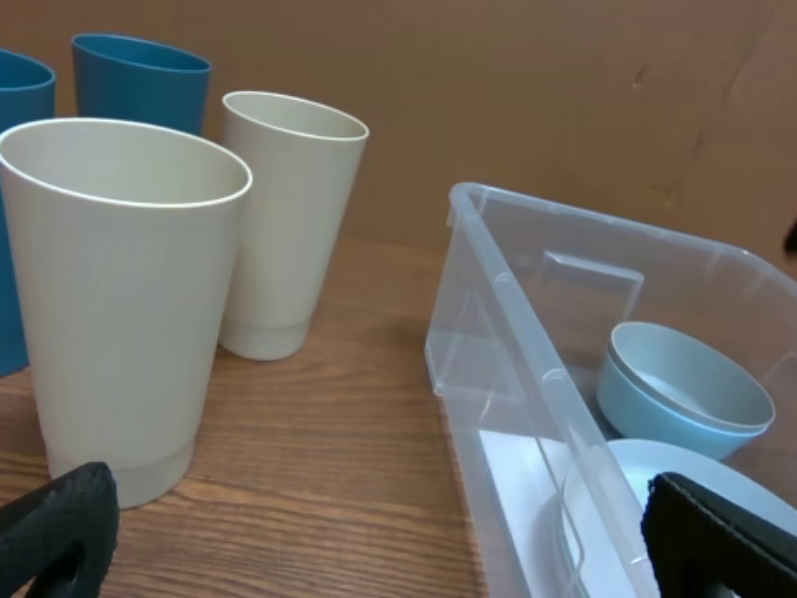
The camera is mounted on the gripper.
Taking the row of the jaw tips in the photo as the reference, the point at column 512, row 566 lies below it.
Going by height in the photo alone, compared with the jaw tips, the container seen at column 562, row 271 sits higher.
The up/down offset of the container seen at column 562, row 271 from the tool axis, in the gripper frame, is 99 millimetres down.
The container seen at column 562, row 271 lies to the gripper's right.
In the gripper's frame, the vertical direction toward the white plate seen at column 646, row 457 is down.
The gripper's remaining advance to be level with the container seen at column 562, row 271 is 333 millimetres.
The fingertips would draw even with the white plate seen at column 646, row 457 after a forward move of 193 millimetres.
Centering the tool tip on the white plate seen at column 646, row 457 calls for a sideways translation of 166 millimetres right.
